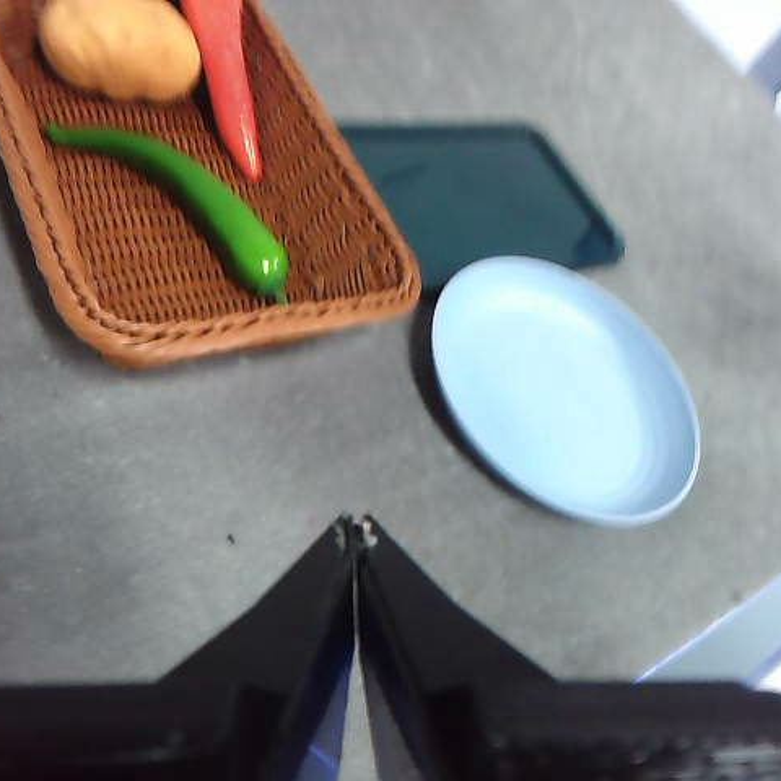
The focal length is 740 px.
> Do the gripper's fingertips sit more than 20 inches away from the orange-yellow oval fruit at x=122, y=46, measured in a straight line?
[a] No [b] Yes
a
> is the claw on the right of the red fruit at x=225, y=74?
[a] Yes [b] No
a
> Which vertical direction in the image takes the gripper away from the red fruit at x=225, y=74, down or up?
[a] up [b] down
b
